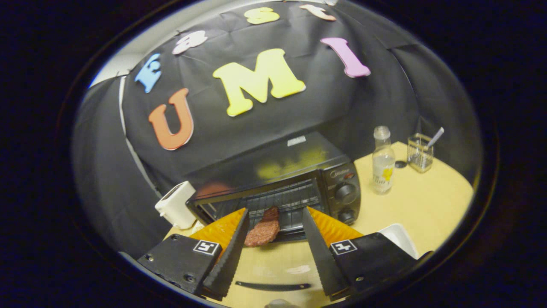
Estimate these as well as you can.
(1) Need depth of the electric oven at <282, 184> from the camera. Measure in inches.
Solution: approx. 8.0 inches
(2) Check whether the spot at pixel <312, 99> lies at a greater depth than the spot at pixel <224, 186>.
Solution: yep
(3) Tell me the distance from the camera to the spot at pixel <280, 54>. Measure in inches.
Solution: approx. 17.8 inches
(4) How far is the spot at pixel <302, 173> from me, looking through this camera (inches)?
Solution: approx. 7.8 inches
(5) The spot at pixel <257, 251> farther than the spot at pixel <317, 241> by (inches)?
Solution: approx. 7.0 inches
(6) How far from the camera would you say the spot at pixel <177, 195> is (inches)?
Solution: approx. 17.3 inches
